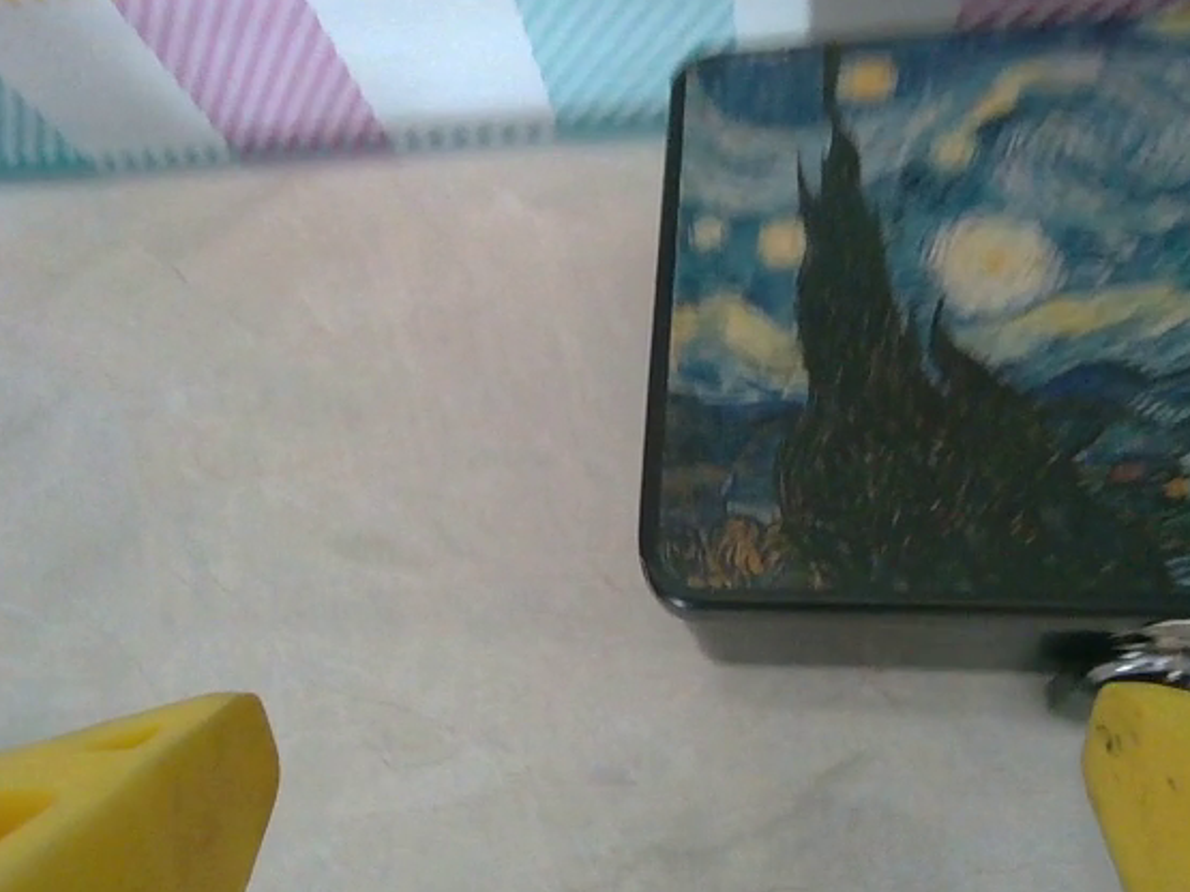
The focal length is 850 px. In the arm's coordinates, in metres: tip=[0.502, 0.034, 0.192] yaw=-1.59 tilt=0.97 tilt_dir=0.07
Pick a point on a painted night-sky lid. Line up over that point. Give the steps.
Painted night-sky lid: at (995, 329)
Going straight down, the gripper lands at: (752, 826)
Offset right in the image: about 0.070 m
Offset up in the image: about 0.104 m
Image right, in the arm's axes = (cos(yaw), sin(yaw)) = (cos(-1.59), sin(-1.59)) = (-0.019, -1.000)
Image up, in the arm's axes = (-sin(yaw), cos(yaw)) = (1.000, -0.019)
Move = offset right * image right + offset up * image up = 0.070 * (-0.019, -1.000) + 0.104 * (1.000, -0.019) = (0.103, -0.072) m
New position = tip + move = (0.502, 0.034) + (0.103, -0.072) = (0.605, -0.038) m
Distance to move = sqrt(0.103^2 + (-0.072)^2) = 0.126 m
Lined up before the move (within 0.02 m)? 0.126 >= 0.02, so no
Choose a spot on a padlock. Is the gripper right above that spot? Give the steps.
Padlock: at (1163, 646)
Going straight down, the gripper lands at: (752, 826)
Offset right in the image: about 0.097 m
Offset up in the image: about 0.032 m
Image right, in the arm's axes = (cos(yaw), sin(yaw)) = (cos(-1.59), sin(-1.59)) = (-0.019, -1.000)
Image up, in the arm's axes = (-sin(yaw), cos(yaw)) = (1.000, -0.019)
Move = offset right * image right + offset up * image up = 0.097 * (-0.019, -1.000) + 0.032 * (1.000, -0.019) = (0.030, -0.098) m
New position = tip + move = (0.502, 0.034) + (0.030, -0.098) = (0.532, -0.064) m
Distance to move = sqrt(0.030^2 + (-0.098)^2) = 0.102 m
Lined up (within 0.02 m)? 0.102 >= 0.02, so no
